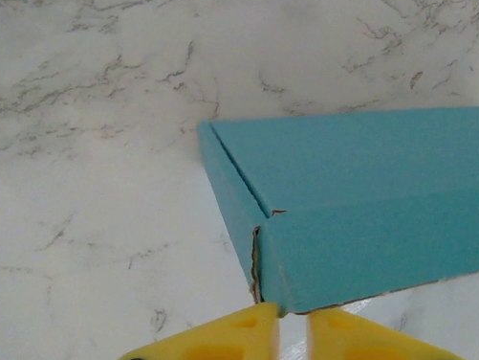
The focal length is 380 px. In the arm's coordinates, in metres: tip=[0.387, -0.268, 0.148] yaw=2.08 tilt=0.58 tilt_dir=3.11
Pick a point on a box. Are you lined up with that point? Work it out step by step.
Box: pixel (350, 207)
Where the gripper would land: (223, 249)
Gap right in the picture ≈ 0.019 m
Gap up in the picture ≈ 0.030 m
Picture right, in the arm's axes = (cos(yaw), sin(yaw)) = (cos(2.08), sin(2.08)) = (-0.487, 0.873)
Picture up, in the arm's axes = (-sin(yaw), cos(yaw)) = (-0.873, -0.487)
Move = gap right × picture right + gap up × picture up = 0.019 × (-0.487, 0.873) + 0.030 × (-0.873, -0.487) = (-0.035, 0.002) m
Target = tip + move = (0.387, -0.268) + (-0.035, 0.002) = (0.352, -0.266) m
Length of the move = √((-0.035)² + 0.002²) = 0.035 m
Lined up (within 0.02 m)? 0.035 ≥ 0.02, so no
